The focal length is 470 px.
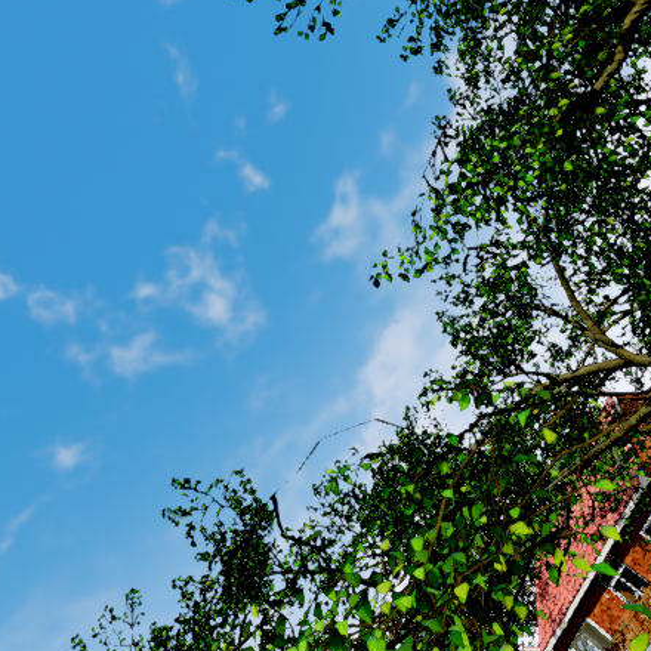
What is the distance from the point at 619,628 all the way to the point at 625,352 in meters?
17.9

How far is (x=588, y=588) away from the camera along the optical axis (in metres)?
24.9

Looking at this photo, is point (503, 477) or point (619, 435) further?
point (503, 477)

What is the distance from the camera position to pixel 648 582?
73.6 ft

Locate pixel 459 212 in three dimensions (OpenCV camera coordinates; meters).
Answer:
(1.91, -1.64, 6.70)

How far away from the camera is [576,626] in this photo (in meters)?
26.2

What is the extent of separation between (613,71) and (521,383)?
447cm

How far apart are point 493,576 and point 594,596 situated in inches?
1067

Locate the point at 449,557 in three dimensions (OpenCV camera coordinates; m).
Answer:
(0.78, 1.45, 3.13)

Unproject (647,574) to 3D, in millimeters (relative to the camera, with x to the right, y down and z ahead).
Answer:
(14444, 11081, 22392)

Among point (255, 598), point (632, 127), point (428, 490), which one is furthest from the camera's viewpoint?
point (255, 598)

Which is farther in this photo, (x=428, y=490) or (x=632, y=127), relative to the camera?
(x=632, y=127)

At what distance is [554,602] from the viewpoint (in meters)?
27.2

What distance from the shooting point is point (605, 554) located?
75.3 ft

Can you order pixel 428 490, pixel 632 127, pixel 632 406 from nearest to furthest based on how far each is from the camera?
pixel 428 490
pixel 632 127
pixel 632 406

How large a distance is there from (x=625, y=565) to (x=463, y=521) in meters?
25.5

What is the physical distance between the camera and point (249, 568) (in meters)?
14.4

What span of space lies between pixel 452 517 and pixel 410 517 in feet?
2.70

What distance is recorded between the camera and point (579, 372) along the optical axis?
50.0 feet

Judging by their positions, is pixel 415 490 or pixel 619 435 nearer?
pixel 619 435

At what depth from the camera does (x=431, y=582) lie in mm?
3057

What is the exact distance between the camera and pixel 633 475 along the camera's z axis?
21238mm

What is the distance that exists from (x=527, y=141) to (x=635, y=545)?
23398mm
